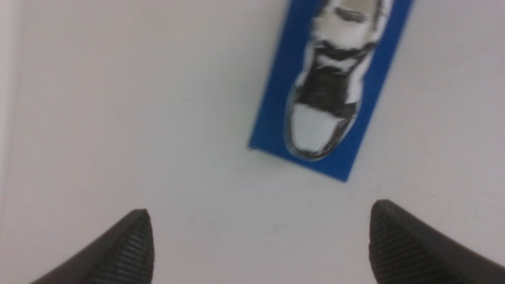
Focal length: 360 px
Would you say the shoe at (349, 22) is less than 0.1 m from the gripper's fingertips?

no

